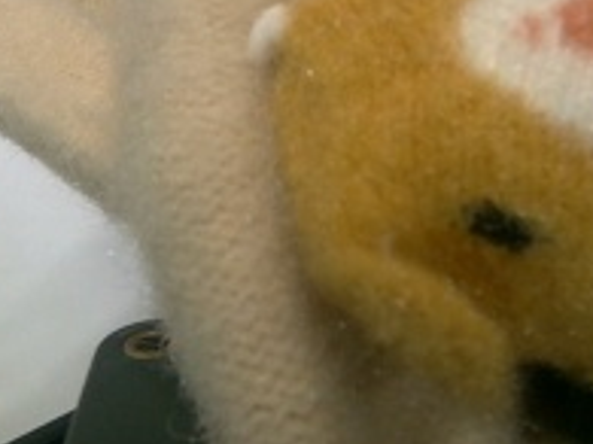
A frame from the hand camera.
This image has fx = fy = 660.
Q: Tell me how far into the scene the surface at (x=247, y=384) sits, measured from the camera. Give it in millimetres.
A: That's 63 millimetres.
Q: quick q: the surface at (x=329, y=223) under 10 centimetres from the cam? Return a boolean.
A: true
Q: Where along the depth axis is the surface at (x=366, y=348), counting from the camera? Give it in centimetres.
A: About 6 centimetres from the camera.
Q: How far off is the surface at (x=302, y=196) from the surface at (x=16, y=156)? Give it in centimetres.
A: Best guess: 19 centimetres.
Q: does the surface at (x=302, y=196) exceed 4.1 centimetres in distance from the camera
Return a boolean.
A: true
